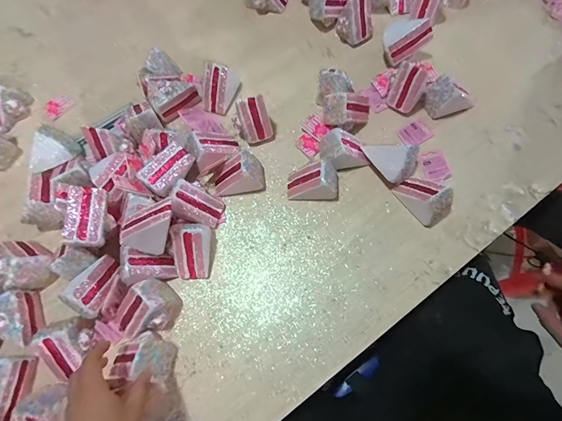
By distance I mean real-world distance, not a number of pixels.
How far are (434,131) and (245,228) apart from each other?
409 millimetres

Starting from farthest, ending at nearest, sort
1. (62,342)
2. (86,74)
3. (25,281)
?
(86,74) > (25,281) > (62,342)

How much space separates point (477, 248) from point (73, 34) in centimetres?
93.6

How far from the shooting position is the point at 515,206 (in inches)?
21.11

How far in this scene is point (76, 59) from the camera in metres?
0.720

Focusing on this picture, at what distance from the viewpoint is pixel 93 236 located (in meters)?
0.495

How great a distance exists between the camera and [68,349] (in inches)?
18.91

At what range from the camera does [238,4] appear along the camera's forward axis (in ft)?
2.505

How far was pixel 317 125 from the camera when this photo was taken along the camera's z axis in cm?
61.6

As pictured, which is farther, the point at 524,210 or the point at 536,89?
the point at 536,89

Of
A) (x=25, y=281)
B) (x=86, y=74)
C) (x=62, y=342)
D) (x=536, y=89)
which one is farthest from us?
(x=86, y=74)

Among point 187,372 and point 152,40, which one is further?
point 152,40

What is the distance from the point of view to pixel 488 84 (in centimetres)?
62.8

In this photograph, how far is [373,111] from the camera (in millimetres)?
630

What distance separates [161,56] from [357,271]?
0.563 metres

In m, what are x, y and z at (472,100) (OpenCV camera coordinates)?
(0.381, -0.217, 0.614)

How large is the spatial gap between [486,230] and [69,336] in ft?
2.213

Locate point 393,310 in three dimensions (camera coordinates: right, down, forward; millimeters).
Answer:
(180, 160, 494)

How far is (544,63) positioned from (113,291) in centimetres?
94.7

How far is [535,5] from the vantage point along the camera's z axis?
684mm

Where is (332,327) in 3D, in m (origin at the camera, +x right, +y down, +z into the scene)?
(0.083, 0.186, 0.496)

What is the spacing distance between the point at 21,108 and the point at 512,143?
3.186 feet

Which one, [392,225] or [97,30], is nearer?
[392,225]
